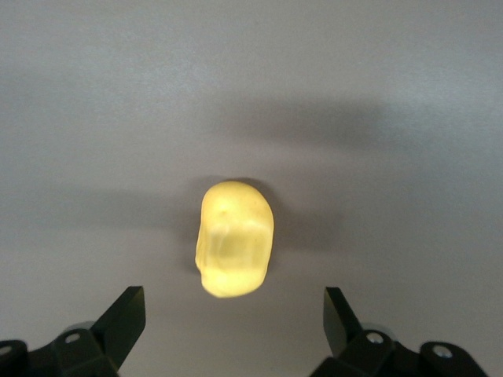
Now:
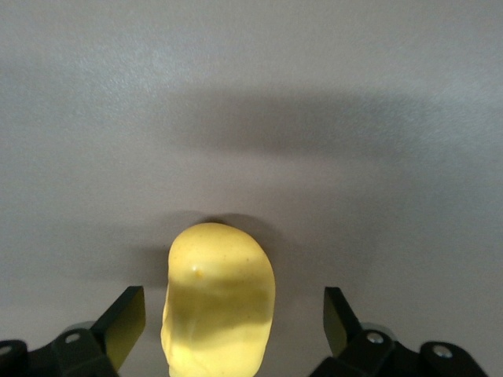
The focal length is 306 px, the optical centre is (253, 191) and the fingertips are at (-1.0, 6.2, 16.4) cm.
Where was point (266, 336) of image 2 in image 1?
[267, 261]
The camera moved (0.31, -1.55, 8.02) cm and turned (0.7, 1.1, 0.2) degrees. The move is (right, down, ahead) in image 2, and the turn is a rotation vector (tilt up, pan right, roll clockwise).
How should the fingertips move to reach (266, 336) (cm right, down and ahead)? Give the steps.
Same point in image 1: (267, 261)
Lens distortion: small
Corrected for the turn = (267, 261) rotated by (-0.7, -1.1, -0.2) degrees = (261, 265)
Shift in y = 265 - 336 = -71 px
Pixels from centre = 265 - 191 = 74 px
Depth = (focal length * move down - pixels from centre * move ahead) / shift = (306 * (-1.55) - 74 * 8.02) / (-71) = (-474.3 - 593.48) / (-71) = -1067.78 / (-71) = 15.0 cm
Right of the camera = (x - centre x) * depth / focal length = (266 - 253) * 15.0 / 306 = 0.6 cm
Down from the camera = (y - centre y) * depth / focal length = (336 - 191) * 15.0 / 306 = 7.1 cm
From the fingertips = (right, down, depth) - fingertips = (0.6, 7.1, 15.0) - (-1.0, 6.2, 16.4) = (1.6, 0.9, -1.4) cm
Between the fingers? yes
